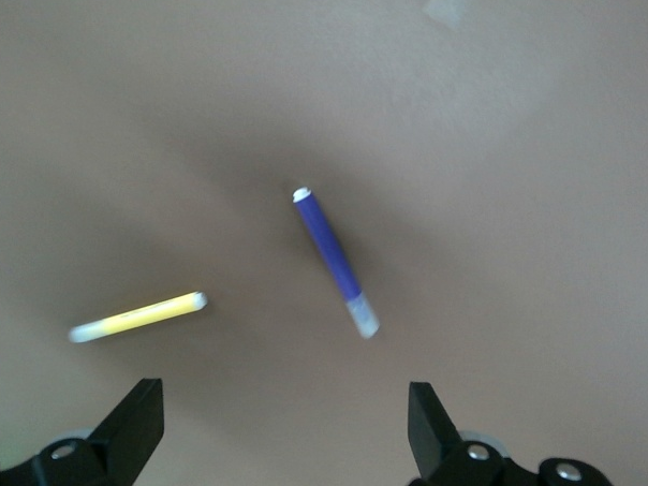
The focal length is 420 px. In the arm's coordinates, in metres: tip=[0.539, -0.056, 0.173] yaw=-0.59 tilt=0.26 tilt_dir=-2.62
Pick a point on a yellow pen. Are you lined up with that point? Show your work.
Yellow pen: at (140, 318)
Going straight down, the gripper lands at: (326, 240)
Offset right in the picture ≈ -0.166 m
Offset up in the picture ≈ -0.075 m
Picture right, in the arm's axes = (cos(yaw), sin(yaw)) = (cos(-0.59), sin(-0.59)) = (0.831, -0.556)
Picture up, in the arm's axes = (-sin(yaw), cos(yaw)) = (0.556, 0.831)
Move = offset right · picture right + offset up · picture up = -0.166 · (0.831, -0.556) + (-0.075) · (0.556, 0.831) = (-0.180, 0.030) m
Target = tip + move = (0.539, -0.056) + (-0.180, 0.030) = (0.359, -0.026) m
Distance to move = √((-0.180)² + 0.030²) = 0.182 m
Lined up (within 0.02 m)? 0.182 ≥ 0.02, so no
